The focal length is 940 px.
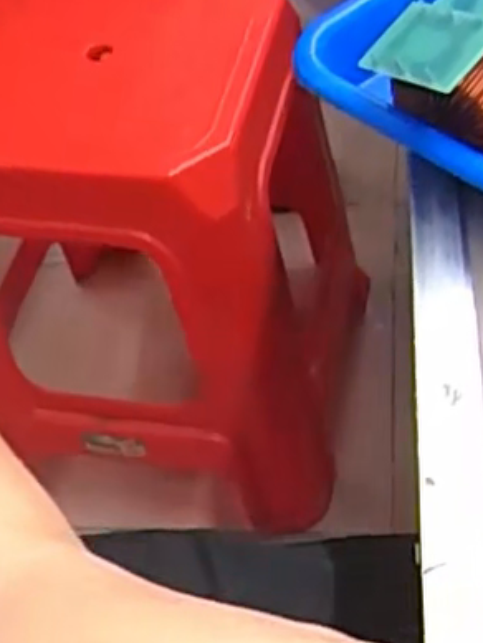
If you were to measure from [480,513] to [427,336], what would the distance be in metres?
0.059

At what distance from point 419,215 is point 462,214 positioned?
1.5 centimetres

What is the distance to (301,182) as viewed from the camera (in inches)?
44.34

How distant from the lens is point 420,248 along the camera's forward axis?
1.038ft

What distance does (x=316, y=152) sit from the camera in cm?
107.4

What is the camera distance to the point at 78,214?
757 mm

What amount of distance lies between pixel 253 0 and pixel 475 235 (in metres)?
0.601

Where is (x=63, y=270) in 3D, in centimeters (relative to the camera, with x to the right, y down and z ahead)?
(-23.7, -7.0, 129.7)

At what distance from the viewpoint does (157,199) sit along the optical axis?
73.5cm

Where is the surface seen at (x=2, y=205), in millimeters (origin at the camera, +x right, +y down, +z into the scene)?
(-189, -93, 770)

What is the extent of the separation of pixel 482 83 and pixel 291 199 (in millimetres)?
870

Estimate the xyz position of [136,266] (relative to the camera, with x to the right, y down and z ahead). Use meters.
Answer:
(-0.142, -0.075, 1.309)

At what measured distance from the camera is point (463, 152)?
0.985 feet

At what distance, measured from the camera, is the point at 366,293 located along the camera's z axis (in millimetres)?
1190

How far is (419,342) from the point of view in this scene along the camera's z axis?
11.40 inches

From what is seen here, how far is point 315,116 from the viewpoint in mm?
1023
